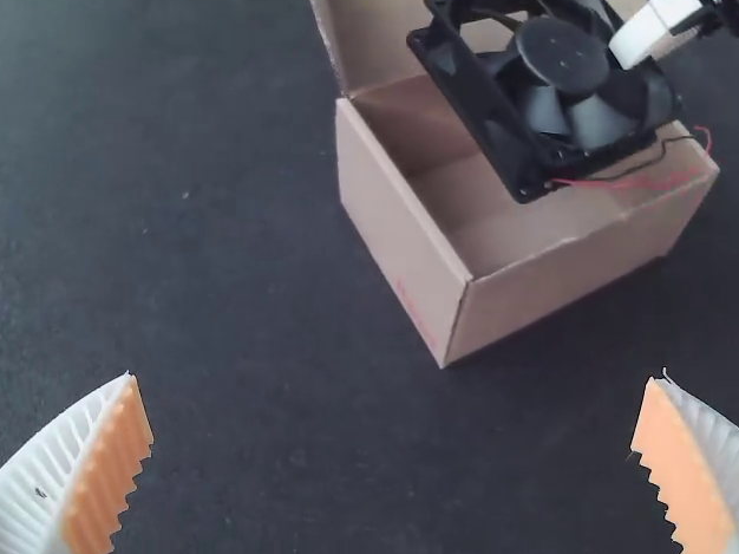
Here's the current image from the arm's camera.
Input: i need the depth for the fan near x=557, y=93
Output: 0.238 m
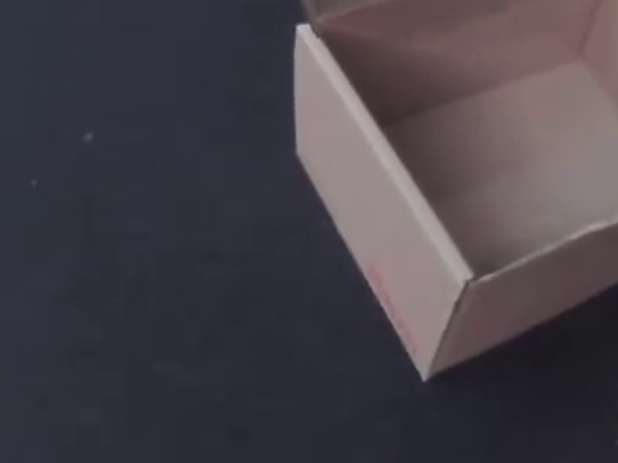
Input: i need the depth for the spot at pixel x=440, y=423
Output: 0.344 m
